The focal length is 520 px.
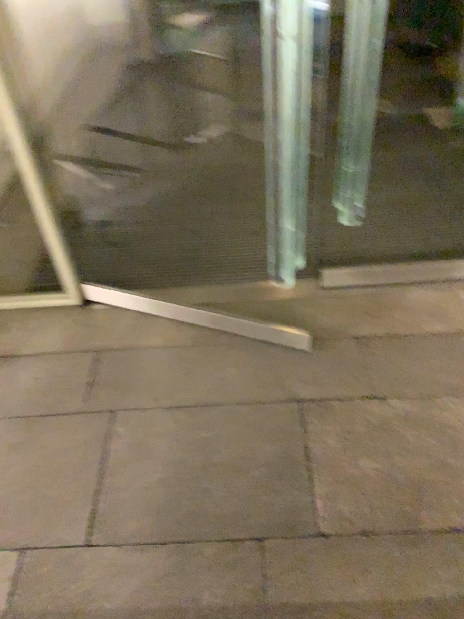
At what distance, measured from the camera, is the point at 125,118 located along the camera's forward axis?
15.2 feet

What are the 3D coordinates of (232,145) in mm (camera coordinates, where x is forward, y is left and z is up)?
(4039, -8, 1232)

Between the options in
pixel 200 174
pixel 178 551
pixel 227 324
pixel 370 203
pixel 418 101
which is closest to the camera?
pixel 178 551

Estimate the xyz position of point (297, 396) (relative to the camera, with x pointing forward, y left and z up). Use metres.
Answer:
(2.14, -0.28, -0.39)

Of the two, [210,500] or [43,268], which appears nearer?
[210,500]

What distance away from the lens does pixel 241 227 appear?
316 centimetres

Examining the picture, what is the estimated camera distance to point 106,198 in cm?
356

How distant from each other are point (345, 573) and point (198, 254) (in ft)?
6.12

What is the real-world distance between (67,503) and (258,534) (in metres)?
0.69

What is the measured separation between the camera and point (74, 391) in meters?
2.24

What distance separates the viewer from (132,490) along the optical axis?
1859 millimetres

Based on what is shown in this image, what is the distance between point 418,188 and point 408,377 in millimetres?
1657

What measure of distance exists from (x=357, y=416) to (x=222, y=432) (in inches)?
21.2

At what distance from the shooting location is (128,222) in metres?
3.30

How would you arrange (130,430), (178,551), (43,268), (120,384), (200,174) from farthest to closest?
(200,174)
(43,268)
(120,384)
(130,430)
(178,551)

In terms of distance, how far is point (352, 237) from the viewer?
300 cm

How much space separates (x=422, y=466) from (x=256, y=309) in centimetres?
106

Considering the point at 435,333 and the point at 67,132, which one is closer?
the point at 435,333

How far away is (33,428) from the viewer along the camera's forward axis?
2100mm

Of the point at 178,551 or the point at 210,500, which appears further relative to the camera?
the point at 210,500

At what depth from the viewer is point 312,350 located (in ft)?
7.67

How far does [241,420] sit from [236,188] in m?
1.91

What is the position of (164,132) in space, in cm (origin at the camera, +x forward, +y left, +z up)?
(433, 56, 142)
